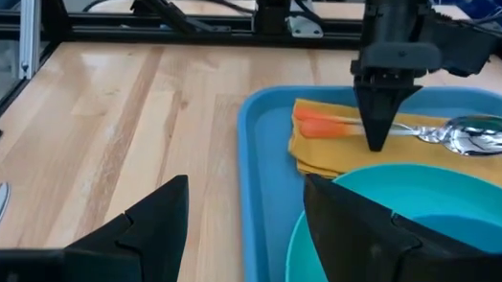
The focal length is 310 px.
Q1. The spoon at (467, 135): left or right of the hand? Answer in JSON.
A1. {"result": "right"}

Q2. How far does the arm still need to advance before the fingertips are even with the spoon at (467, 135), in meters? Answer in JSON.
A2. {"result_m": 0.224}

